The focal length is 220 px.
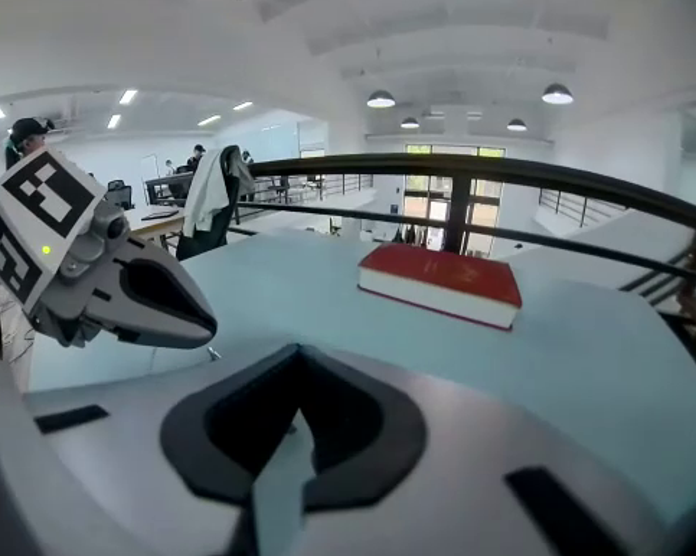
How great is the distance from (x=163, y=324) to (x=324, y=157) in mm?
858

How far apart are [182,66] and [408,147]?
5561 mm

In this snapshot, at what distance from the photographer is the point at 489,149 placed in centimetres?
460.6

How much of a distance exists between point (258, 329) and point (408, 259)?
305mm

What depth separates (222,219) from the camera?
0.754 meters

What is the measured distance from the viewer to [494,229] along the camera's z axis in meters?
0.696

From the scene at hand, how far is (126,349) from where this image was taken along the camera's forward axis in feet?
0.700

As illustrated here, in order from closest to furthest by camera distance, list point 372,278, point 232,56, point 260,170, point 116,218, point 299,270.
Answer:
point 116,218
point 372,278
point 299,270
point 260,170
point 232,56

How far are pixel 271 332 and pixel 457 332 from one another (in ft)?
0.909

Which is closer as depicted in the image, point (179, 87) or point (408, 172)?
point (408, 172)

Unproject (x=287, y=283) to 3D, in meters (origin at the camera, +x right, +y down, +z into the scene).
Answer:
(-0.124, 0.012, 0.437)

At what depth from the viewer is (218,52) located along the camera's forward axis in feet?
5.174

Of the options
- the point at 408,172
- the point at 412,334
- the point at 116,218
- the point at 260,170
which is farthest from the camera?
the point at 260,170

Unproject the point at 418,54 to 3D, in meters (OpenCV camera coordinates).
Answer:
(1.674, -4.332, 2.983)

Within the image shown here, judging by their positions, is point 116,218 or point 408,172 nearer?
point 116,218

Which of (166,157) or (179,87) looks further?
(166,157)

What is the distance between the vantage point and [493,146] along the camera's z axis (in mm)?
4531

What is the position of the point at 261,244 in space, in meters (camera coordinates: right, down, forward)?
(-0.270, -0.103, 0.638)

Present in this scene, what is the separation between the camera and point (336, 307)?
37.4cm

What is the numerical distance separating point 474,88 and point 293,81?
4036 mm

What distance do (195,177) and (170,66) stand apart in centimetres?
230.3

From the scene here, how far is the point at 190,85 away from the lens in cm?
154.4

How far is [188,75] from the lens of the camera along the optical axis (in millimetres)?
1441
